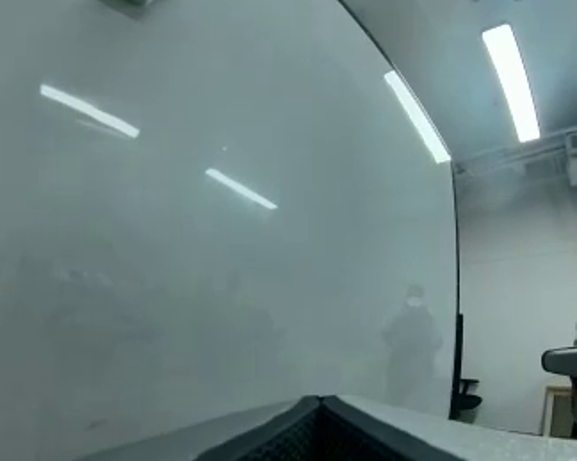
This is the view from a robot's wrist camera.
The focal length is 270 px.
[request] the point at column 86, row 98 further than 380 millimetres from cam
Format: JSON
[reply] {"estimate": false}
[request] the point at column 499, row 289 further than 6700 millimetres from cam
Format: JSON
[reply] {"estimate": false}
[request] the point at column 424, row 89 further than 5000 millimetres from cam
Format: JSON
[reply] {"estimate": false}
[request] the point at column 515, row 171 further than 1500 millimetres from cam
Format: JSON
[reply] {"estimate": true}
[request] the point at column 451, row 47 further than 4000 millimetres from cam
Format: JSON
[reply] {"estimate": false}
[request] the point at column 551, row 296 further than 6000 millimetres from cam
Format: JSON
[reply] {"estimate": false}
